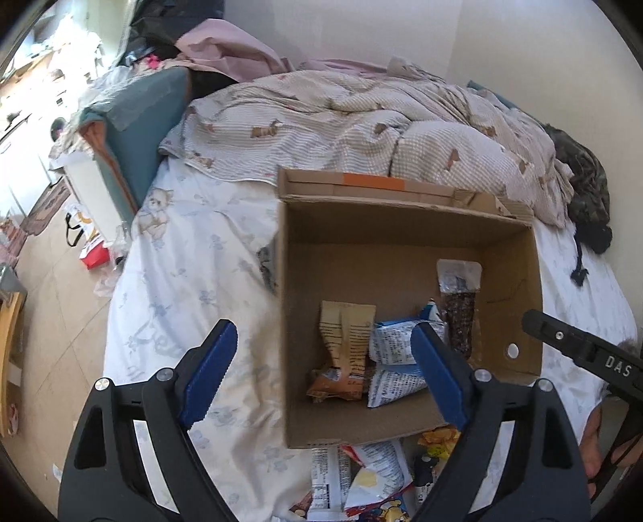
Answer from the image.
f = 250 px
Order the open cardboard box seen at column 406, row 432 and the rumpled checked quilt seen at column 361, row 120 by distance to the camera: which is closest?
the open cardboard box
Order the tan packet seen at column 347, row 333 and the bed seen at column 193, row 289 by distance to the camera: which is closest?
the tan packet
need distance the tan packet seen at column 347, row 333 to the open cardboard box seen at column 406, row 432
approx. 11.7 cm
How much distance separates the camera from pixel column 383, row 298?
approx. 26.9 cm
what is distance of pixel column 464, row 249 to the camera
approx. 30.0 cm
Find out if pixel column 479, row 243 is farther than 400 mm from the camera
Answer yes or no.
no
